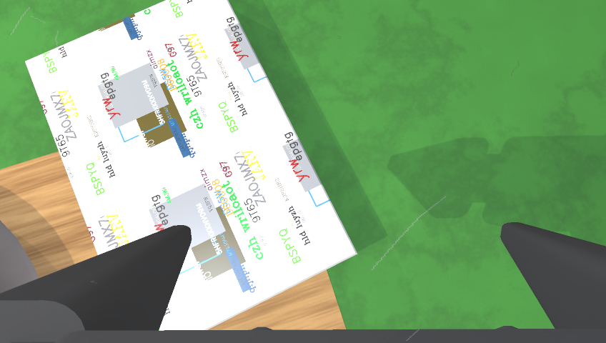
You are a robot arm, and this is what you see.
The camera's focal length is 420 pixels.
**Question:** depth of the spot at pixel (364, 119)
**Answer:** About 24.6 cm

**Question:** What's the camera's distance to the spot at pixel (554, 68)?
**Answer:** About 25.1 cm

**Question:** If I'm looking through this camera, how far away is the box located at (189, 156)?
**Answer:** About 21.5 cm

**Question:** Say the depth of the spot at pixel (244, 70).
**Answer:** About 22.4 cm

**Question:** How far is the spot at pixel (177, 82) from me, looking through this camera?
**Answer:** About 22.3 cm

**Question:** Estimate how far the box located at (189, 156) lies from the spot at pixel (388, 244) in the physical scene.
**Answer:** About 11.6 cm

